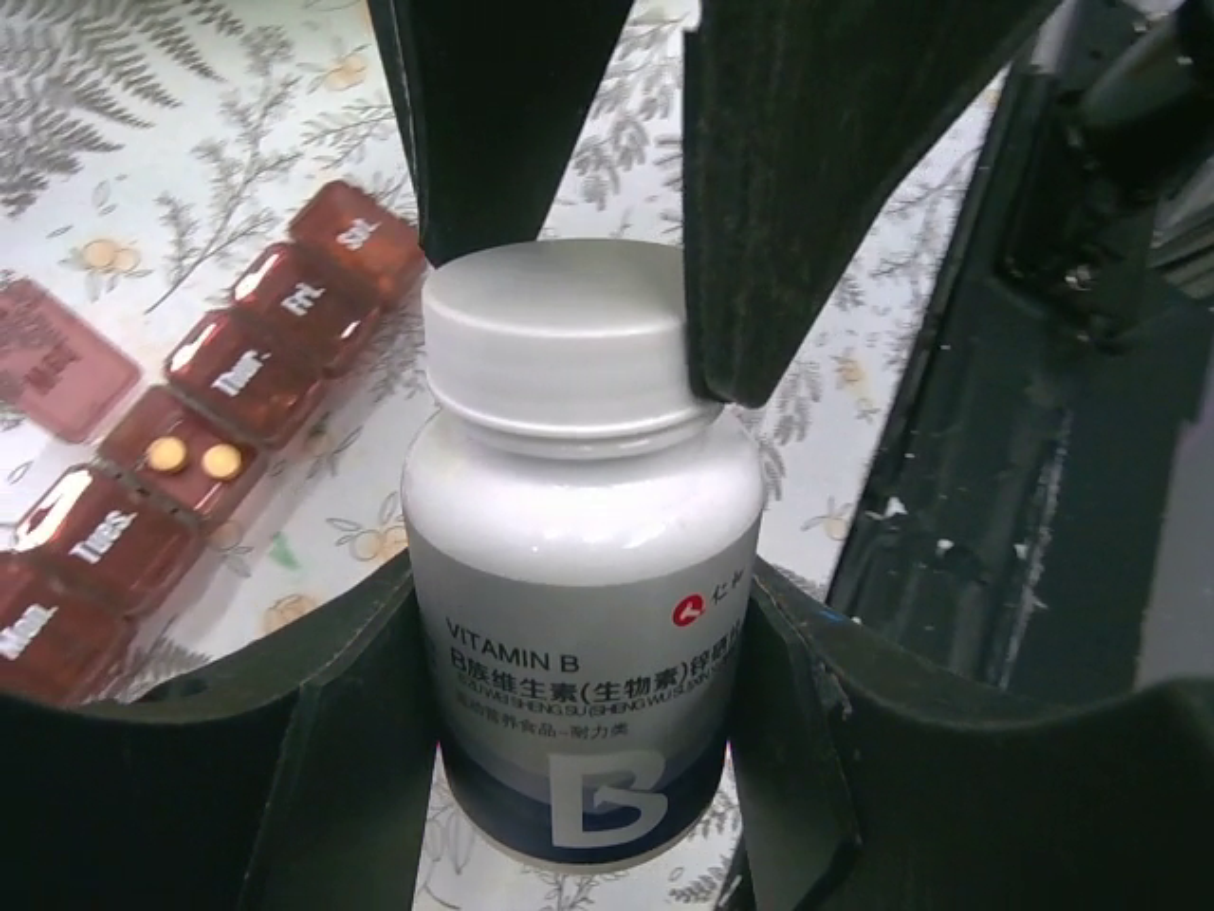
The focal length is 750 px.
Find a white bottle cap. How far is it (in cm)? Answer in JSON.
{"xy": [554, 336], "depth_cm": 7.8}
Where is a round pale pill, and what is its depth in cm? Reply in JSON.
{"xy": [220, 460], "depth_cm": 22.2}
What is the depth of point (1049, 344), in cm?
32.2
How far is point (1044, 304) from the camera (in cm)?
32.7
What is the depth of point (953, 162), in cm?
33.5
